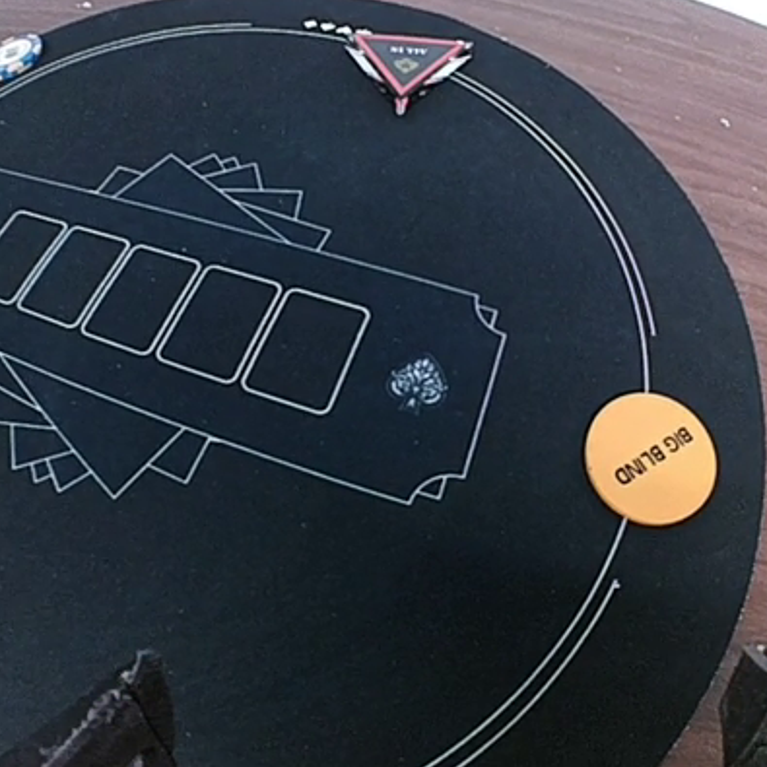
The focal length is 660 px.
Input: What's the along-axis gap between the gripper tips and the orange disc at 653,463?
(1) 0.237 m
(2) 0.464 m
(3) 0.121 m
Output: 3
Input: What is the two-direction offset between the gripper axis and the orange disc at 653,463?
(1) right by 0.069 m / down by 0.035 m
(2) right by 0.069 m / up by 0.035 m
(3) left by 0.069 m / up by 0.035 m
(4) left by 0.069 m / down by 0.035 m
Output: 1
